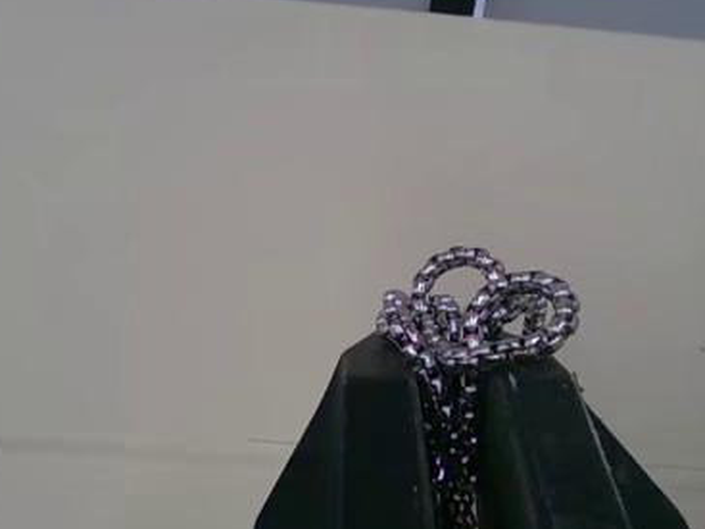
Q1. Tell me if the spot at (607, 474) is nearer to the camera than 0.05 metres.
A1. No

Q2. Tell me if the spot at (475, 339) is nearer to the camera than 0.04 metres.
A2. No

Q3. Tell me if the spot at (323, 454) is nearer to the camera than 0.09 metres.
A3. Yes

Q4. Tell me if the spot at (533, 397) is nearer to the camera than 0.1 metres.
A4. Yes

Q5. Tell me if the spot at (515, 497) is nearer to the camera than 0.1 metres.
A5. Yes

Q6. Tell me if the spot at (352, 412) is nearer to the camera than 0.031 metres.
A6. No

